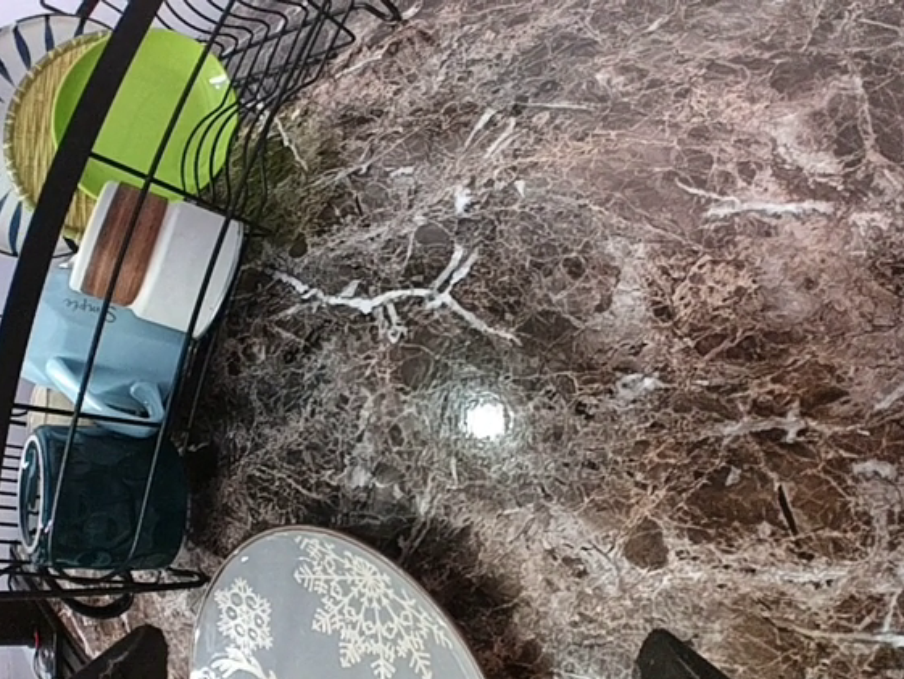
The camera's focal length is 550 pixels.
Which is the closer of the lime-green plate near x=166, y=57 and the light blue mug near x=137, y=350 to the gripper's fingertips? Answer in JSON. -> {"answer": "light blue mug"}
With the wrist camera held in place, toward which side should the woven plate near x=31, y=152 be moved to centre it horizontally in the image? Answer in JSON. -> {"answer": "right"}
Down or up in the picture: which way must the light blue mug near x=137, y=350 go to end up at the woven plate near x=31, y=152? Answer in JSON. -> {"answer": "up"}
